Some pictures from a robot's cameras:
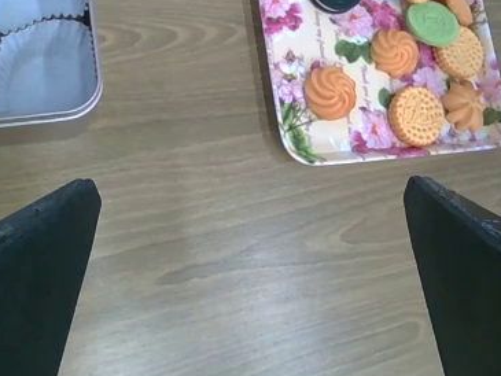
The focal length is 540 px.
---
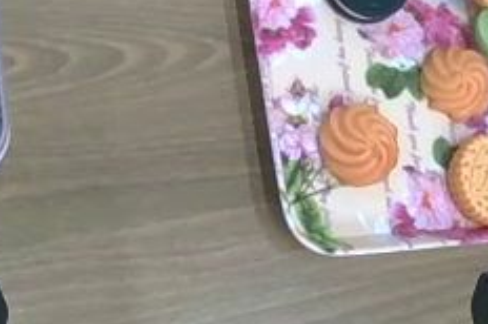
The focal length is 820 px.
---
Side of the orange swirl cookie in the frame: right.
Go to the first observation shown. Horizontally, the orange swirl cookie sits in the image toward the right.
